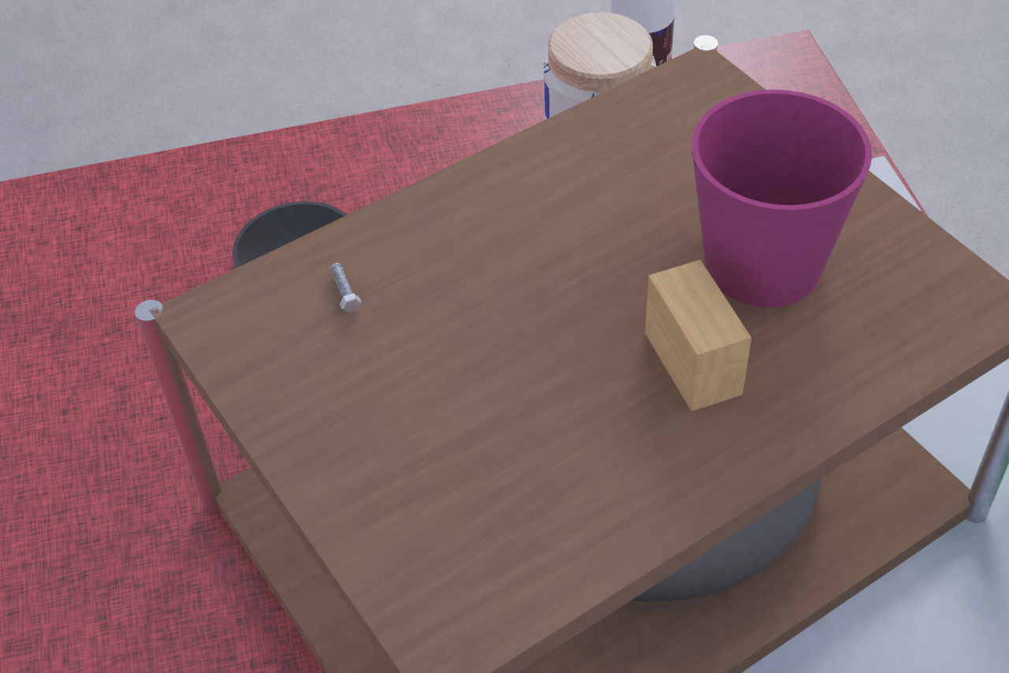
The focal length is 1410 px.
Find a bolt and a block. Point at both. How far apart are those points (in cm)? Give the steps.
Bolt: at (345, 290), depth ≈ 72.5 cm
Block: at (697, 335), depth ≈ 65.1 cm
Gap in the image plane ≈ 17.3 cm
Depth gap = 72.5 - 65.1 = 7.4 cm
Total distance = √(gap in the image plane² + depth gap²) = √(17.3² + 7.4²) = 18.8 cm
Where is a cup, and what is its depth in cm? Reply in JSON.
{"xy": [776, 169], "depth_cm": 72.8}
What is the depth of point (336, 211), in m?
0.994
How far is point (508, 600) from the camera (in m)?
0.613
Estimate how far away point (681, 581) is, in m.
0.789
